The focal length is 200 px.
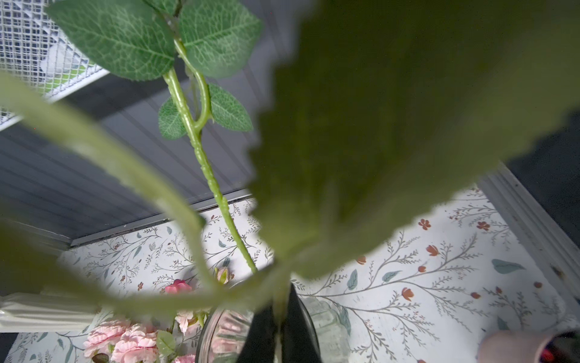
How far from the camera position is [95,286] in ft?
1.640

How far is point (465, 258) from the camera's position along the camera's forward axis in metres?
0.297

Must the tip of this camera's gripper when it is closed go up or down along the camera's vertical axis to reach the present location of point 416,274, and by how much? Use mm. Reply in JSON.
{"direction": "down", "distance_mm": 86}

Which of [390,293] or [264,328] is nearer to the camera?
[264,328]

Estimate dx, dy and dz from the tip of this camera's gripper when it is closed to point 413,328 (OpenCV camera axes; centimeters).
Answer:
(18.2, 14.2, 18.4)

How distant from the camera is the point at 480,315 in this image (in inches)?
10.35

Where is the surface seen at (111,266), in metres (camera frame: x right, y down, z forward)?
(-0.452, 0.220, 0.542)

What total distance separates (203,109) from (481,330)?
1.288 ft

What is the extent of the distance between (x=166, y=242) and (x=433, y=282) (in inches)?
22.00

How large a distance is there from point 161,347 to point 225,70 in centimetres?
45.3

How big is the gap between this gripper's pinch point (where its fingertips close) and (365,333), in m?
0.282

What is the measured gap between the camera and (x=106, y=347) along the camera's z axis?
0.368 m

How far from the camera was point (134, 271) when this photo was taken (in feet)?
1.663

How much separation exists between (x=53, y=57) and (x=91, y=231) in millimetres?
662

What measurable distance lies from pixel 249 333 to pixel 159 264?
534mm

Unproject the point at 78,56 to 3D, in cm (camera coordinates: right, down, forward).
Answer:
(-17.0, -9.5, 17.0)

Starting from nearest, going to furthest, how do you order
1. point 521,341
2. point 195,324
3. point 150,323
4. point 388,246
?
point 521,341
point 388,246
point 195,324
point 150,323

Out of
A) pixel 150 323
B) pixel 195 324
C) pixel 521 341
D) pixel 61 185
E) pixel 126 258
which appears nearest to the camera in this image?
pixel 521 341

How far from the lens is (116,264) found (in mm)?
540

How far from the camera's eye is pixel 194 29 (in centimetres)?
9.2

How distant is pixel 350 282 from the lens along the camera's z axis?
0.332 meters

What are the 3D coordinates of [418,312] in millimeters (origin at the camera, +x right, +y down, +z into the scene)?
(194, 176, 286)

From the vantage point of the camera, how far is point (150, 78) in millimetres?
97

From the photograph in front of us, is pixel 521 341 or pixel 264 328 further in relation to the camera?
pixel 521 341

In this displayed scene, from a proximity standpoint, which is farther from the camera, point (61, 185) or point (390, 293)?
point (61, 185)

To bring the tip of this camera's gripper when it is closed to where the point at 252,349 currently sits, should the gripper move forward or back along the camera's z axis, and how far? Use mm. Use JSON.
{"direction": "back", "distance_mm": 36}

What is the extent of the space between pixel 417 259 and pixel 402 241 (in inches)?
1.23
